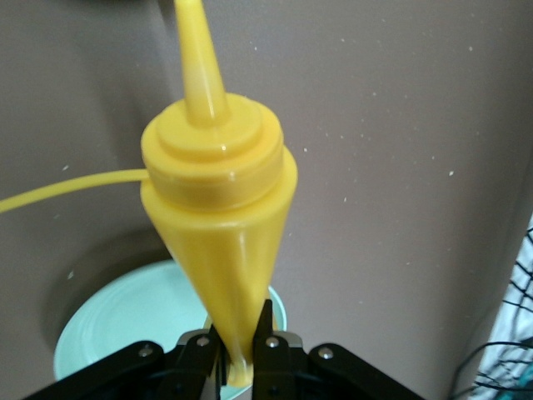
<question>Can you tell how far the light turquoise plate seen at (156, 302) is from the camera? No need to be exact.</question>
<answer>The depth is 280 millimeters.</answer>
